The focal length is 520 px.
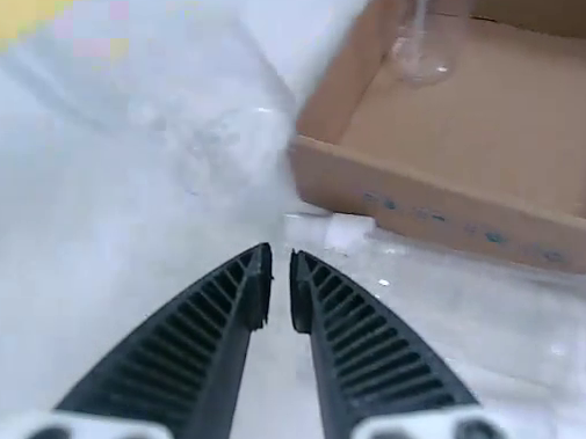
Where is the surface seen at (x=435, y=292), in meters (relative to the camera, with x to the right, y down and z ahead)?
(0.068, 0.035, 0.249)

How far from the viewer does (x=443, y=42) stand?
0.31 meters

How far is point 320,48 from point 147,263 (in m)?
0.19

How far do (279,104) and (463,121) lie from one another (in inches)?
4.38

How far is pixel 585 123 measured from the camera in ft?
0.98

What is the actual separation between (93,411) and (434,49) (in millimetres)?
290

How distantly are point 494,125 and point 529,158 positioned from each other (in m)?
0.03

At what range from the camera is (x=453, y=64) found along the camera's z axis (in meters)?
0.33

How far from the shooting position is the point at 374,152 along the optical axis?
0.992 ft

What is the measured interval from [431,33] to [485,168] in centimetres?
9.0

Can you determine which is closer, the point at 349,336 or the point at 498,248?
the point at 349,336

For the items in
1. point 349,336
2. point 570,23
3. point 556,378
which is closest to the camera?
point 349,336

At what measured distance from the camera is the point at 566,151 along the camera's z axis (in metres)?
0.29

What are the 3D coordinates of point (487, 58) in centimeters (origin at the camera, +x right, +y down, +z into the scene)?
(12.7, -10.5, 33.5)

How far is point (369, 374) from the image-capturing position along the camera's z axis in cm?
9.4

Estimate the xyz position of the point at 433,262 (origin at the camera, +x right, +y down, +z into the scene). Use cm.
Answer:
(6.9, 2.1, 25.7)

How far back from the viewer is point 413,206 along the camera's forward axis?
23.9 cm

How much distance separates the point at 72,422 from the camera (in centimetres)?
7.7

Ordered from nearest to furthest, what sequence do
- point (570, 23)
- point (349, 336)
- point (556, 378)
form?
point (349, 336)
point (556, 378)
point (570, 23)

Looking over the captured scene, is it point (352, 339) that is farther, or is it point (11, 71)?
point (11, 71)

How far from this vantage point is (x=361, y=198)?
0.830ft

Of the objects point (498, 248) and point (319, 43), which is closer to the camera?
point (498, 248)

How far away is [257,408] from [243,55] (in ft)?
0.75
